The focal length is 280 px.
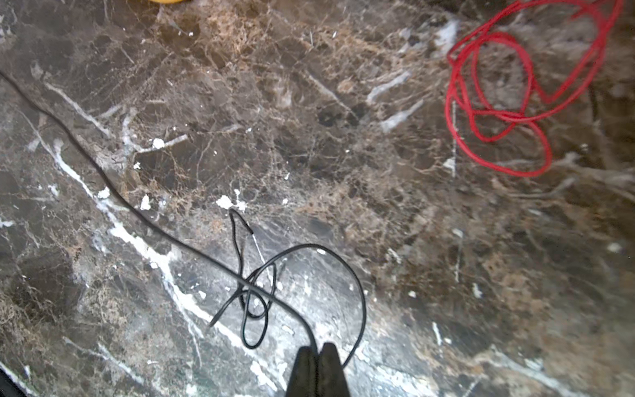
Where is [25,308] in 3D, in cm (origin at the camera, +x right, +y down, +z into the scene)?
(-24.2, 8.5, 22.7)

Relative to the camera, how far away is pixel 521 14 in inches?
4.99

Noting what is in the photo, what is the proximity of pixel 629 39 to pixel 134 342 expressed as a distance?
12.33 inches

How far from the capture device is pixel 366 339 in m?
0.146

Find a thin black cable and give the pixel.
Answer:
(244, 285)

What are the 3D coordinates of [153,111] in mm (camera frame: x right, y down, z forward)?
(-112, -56, 188)

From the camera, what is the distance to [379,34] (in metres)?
0.145

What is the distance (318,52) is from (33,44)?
24.4 centimetres

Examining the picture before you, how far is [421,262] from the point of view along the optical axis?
138mm

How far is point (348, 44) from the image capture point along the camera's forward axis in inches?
5.90

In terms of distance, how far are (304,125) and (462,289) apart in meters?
0.114

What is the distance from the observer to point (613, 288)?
116 mm

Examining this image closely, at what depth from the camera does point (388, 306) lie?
0.468ft

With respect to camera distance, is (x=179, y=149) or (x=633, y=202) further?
(x=179, y=149)

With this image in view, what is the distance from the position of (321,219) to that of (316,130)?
47 mm

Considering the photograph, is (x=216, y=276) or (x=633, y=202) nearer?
(x=633, y=202)

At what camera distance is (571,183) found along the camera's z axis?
12.1cm

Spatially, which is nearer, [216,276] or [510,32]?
[510,32]
